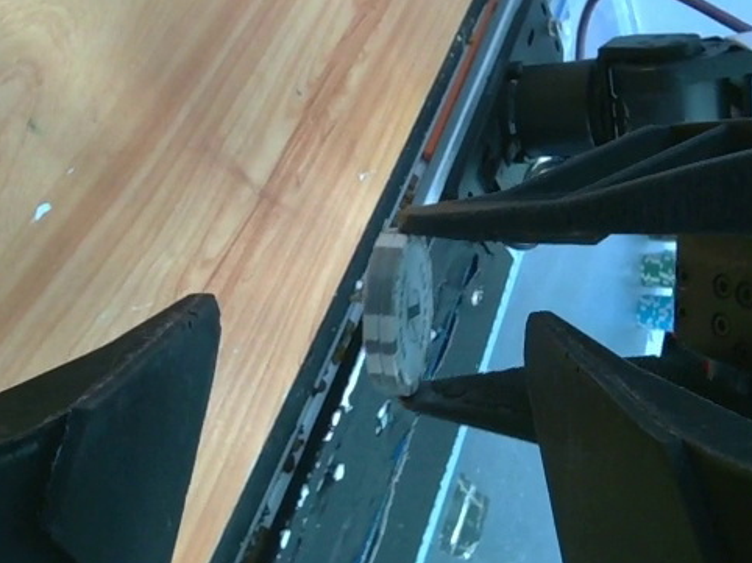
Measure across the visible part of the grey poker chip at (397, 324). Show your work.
Actual span ≈ 3.6 cm
Edge pixels: (394, 395), (401, 234)
Span in the image = sqrt((401 - 394)^2 + (395 - 234)^2) = 161 px
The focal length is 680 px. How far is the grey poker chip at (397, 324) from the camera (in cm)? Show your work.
Depth = focal length * actual span / span in the image = 680 * 3.6 / 161 = 15.2 cm
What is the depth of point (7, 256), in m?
0.197
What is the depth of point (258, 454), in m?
0.284
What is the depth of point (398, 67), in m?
0.361
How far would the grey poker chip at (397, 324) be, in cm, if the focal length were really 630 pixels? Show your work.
Depth = focal length * actual span / span in the image = 630 * 3.6 / 161 = 14.1 cm
